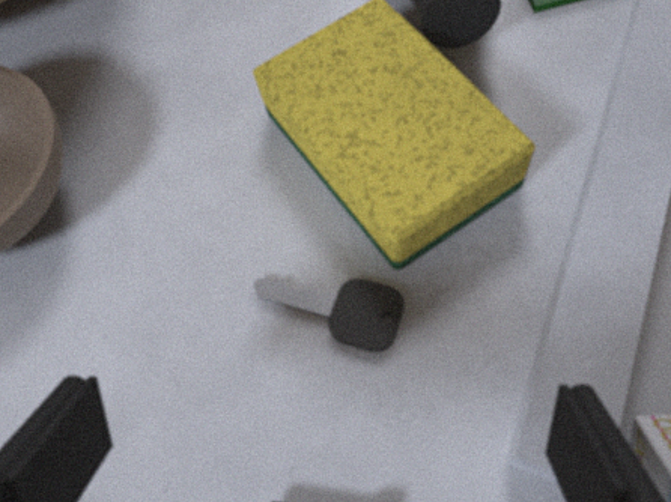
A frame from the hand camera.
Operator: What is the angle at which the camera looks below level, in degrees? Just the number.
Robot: 62
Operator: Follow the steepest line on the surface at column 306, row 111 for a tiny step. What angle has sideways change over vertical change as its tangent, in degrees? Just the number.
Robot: 89
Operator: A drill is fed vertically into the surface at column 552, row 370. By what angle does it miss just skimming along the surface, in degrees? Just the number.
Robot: 90
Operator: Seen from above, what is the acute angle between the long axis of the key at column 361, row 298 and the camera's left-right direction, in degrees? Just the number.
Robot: 19
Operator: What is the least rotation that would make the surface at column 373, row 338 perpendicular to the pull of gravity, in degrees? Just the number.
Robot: 0
